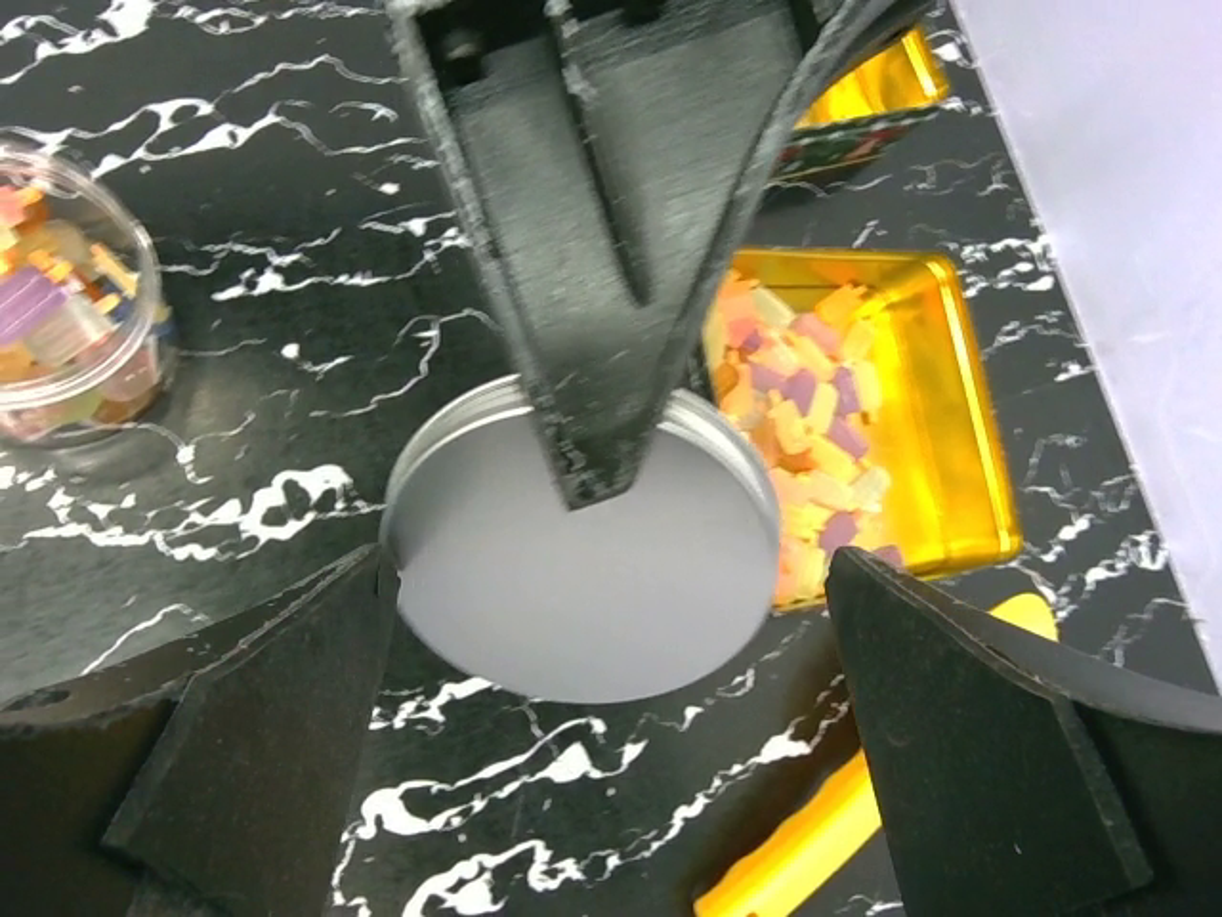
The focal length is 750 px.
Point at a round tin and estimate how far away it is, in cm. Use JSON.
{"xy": [617, 600], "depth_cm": 15.1}
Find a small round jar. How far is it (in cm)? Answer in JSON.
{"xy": [86, 323], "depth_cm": 25.0}
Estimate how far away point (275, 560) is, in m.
0.291
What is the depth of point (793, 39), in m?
0.116
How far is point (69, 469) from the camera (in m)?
0.270
